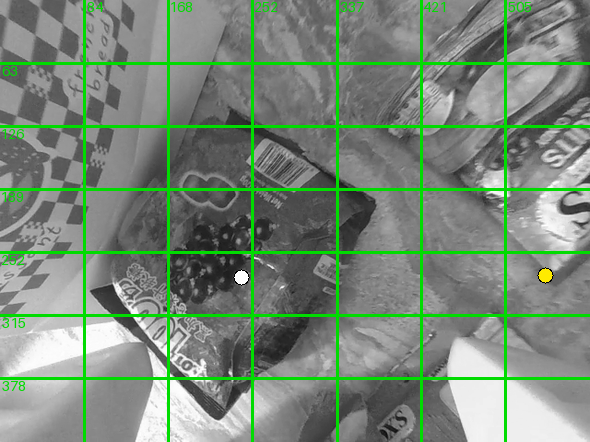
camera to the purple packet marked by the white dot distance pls 8.5 in
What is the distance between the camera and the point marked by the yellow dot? 8.7 in
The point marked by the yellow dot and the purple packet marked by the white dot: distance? 7.3 in
